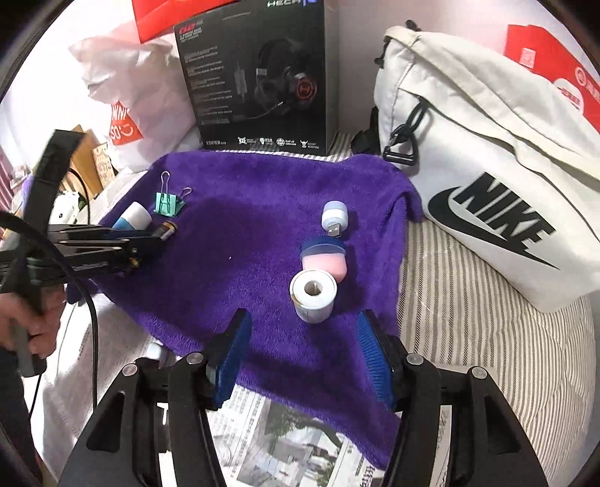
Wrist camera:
[request] If I'm looking through this camera, how far away is pixel [351, 247]?
A: 0.478 meters
B: 0.131 meters
C: 0.202 meters
D: 0.311 meters
[reply] C
[request] Judging from the image, how far is pixel [192, 381] from pixel [180, 259]?
A: 0.084 meters
B: 0.351 meters
C: 0.171 meters
D: 0.718 meters
[reply] C
[request] How much is the distance from pixel [263, 78] to pixel [440, 360]?
A: 0.110 meters
B: 0.350 meters
C: 0.161 meters
D: 0.238 meters
[reply] B
[request] Pixel [263, 78] is further than pixel [228, 306] by how much?
A: 0.030 meters
B: 0.048 meters
[reply] B
[request] Pick the nearer of pixel [192, 381] and pixel [449, 326].
A: pixel [449, 326]
B: pixel [192, 381]
[reply] B
[request] What distance is pixel [440, 360] from the camera at?
A: 0.087 meters
B: 0.053 meters
C: 0.143 meters
[reply] C
[request] Tell me how far into the scene pixel [180, 259] sits, measured from the camera.
A: 0.354 meters
B: 0.206 meters
[reply] B
